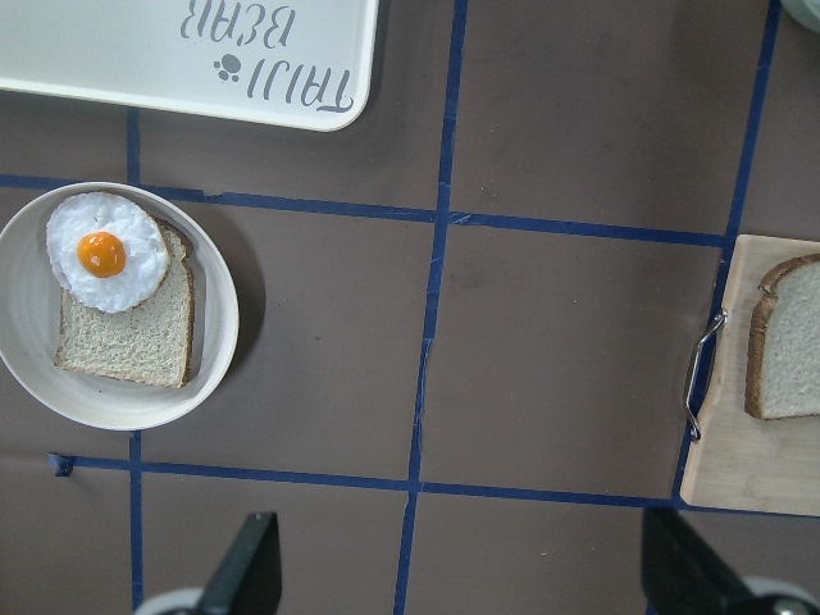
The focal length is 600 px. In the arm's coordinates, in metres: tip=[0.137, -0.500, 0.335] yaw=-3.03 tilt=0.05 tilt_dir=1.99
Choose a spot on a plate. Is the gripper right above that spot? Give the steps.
Plate: at (90, 400)
Where the gripper would land: (421, 312)
Error right in the image ~ -0.280 m
Error up in the image ~ -0.067 m
Image right, in the arm's axes = (cos(yaw), sin(yaw)) = (cos(-3.03), sin(-3.03)) = (-0.994, -0.111)
Image up, in the arm's axes = (-sin(yaw), cos(yaw)) = (0.111, -0.994)
Move = error right * image right + error up * image up = -0.280 * (-0.994, -0.111) + (-0.067) * (0.111, -0.994) = (0.271, 0.098) m
Target = tip + move = (0.137, -0.500) + (0.271, 0.098) = (0.408, -0.402) m
Length of the move = sqrt(0.271**2 + 0.098**2) = 0.288 m
Lined up (within 0.02 m)? 0.288 >= 0.02, so no
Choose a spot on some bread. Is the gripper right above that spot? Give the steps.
Bread: at (784, 338)
Where the gripper would land: (421, 312)
Error right in the image ~ 0.290 m
Error up in the image ~ -0.024 m
Image right, in the arm's axes = (cos(yaw), sin(yaw)) = (cos(-3.03), sin(-3.03)) = (-0.994, -0.111)
Image up, in the arm's axes = (-sin(yaw), cos(yaw)) = (0.111, -0.994)
Move = error right * image right + error up * image up = 0.290 * (-0.994, -0.111) + (-0.024) * (0.111, -0.994) = (-0.291, -0.008) m
Target = tip + move = (0.137, -0.500) + (-0.291, -0.008) = (-0.154, -0.508) m
Length of the move = sqrt((-0.291)**2 + (-0.008)**2) = 0.291 m
Lined up (within 0.02 m)? 0.291 >= 0.02, so no
